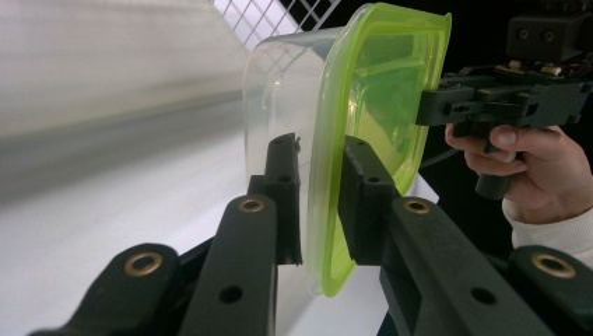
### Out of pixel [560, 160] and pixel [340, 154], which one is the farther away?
Pixel [560, 160].

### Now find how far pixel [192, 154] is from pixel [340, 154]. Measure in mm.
216 mm.

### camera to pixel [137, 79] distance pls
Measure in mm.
276 mm.

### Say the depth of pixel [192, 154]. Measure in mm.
285 mm.

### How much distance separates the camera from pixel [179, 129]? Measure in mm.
291 mm.

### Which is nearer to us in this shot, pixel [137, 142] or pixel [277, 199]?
Pixel [277, 199].

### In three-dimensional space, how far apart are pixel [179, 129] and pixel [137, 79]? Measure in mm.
57 mm.

